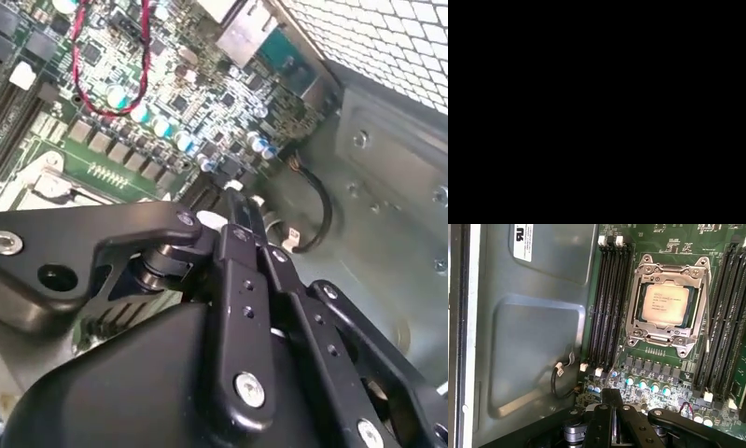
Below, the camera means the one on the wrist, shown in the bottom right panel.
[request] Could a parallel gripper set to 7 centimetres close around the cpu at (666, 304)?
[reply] yes
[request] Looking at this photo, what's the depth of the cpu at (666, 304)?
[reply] Approximately 0.190 metres.
